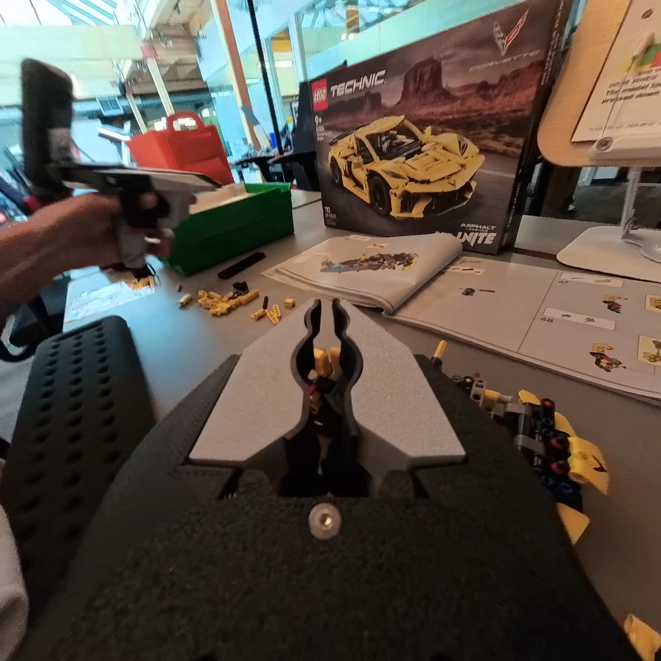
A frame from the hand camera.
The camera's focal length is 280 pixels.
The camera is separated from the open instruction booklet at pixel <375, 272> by 15.7 inches.
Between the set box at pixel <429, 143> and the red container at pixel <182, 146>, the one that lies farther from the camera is the red container.
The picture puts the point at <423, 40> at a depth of 14.0 inches.
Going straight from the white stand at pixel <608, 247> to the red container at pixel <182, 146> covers 57.2 inches.
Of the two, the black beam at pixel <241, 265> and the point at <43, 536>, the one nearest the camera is the point at <43, 536>.
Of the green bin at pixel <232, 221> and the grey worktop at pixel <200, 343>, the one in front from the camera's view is the grey worktop.
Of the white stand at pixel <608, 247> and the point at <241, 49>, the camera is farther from the point at <241, 49>.
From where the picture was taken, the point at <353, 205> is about 22.1 inches away.
